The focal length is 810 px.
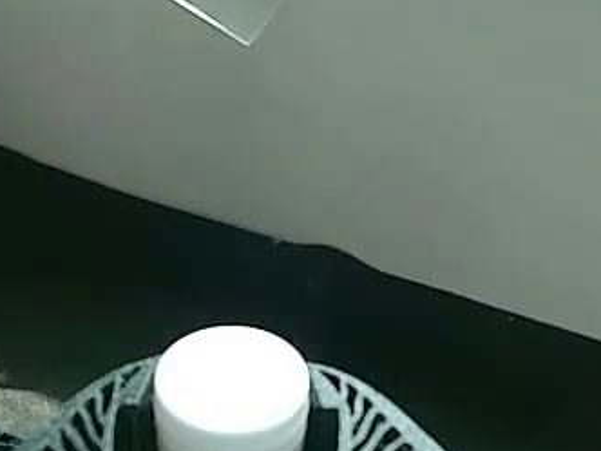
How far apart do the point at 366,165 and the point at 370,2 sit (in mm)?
95

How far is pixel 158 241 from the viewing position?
581 millimetres

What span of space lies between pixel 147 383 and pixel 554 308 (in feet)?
1.197

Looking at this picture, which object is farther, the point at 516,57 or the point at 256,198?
the point at 256,198

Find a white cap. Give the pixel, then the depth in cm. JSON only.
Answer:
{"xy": [230, 388], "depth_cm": 12.2}

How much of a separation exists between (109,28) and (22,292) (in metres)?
0.183

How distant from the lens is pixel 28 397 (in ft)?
1.521

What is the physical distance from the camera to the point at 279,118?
0.474 metres

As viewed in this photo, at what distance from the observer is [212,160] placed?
52.2 cm

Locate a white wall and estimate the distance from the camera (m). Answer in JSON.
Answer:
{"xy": [500, 131], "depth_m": 0.406}

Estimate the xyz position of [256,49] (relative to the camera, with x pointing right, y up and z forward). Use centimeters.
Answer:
(-2.5, 9.7, 45.4)

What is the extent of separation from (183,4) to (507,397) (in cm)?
27.5

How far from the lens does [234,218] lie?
54.3 cm

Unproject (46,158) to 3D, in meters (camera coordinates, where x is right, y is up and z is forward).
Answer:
(-0.192, 0.050, 0.614)

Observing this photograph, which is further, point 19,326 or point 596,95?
point 19,326

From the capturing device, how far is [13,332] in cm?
51.0

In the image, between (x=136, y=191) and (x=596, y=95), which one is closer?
(x=596, y=95)

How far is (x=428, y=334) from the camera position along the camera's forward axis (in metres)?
0.496

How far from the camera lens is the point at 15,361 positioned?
0.488 m
